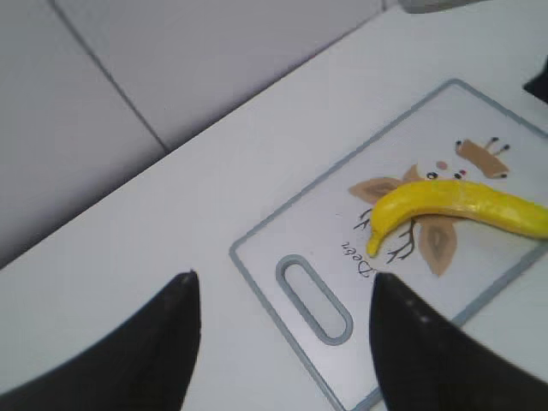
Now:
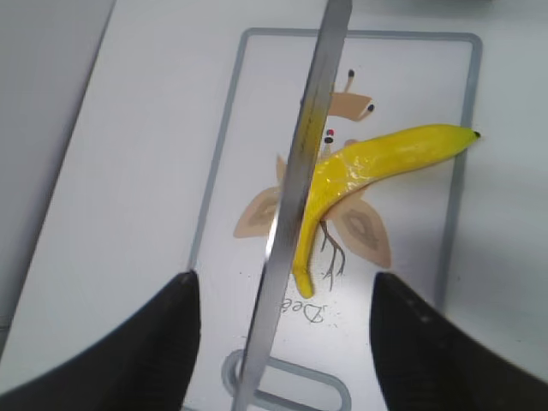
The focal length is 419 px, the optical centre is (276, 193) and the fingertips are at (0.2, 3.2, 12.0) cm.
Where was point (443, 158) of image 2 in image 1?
[530, 235]
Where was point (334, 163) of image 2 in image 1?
[451, 185]
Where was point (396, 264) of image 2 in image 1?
[445, 278]
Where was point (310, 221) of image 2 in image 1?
[406, 211]
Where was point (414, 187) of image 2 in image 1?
[495, 242]
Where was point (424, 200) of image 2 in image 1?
[496, 254]
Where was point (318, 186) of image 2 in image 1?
[429, 193]
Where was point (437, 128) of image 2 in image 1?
[540, 210]
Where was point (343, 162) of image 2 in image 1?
[459, 188]
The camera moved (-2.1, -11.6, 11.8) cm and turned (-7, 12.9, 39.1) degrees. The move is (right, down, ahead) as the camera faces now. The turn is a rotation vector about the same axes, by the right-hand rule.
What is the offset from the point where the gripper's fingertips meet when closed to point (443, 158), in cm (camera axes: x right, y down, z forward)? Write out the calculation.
Same point in image 1: (530, 235)
Lens distortion: small
With the camera's turn undone = (530, 235) rotated by (7, -12.9, -39.1) degrees = (381, 59)
Disparity in y = 59 - 158 = -99 px
Pixels from centre = 59 - 193 = -134 px
Depth = (focal length * move down - pixels from centre * move ahead) / disparity = (419 * (-11.6) - (-134) * 11.8) / (-99) = (-4860.4 - (-1581.2)) / (-99) = -3279.2 / (-99) = 33.1 cm
Right of the camera = (x - centre x) * depth / focal length = (443 - 276) * 33.1 / 419 = 13.2 cm
Down from the camera = (y - centre y) * depth / focal length = (158 - 193) * 33.1 / 419 = -2.8 cm
Offset = (right, down, depth) - fingertips = (13.2, -2.8, 33.1) - (0.2, 3.2, 12.0) = (13.0, -6.0, 21.1) cm
Would closing now pinch that exact spot? no
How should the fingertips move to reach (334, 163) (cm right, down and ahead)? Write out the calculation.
Same point in image 1: (451, 185)
Lens distortion: small
With the camera's turn undone = (451, 185) rotated by (7, -12.9, -39.1) degrees = (299, 64)
Disparity in y = 64 - 163 = -99 px
Pixels from centre = 64 - 193 = -129 px
Depth = (focal length * move down - pixels from centre * move ahead) / disparity = (419 * (-11.6) - (-129) * 11.8) / (-99) = (-4860.4 - (-1522.2)) / (-99) = -3338.2 / (-99) = 33.7 cm
Right of the camera = (x - centre x) * depth / focal length = (334 - 276) * 33.7 / 419 = 4.7 cm
Down from the camera = (y - centre y) * depth / focal length = (163 - 193) * 33.7 / 419 = -2.4 cm
Offset = (right, down, depth) - fingertips = (4.7, -2.4, 33.7) - (0.2, 3.2, 12.0) = (4.5, -5.6, 21.7) cm
Would closing now pinch that exact spot? no
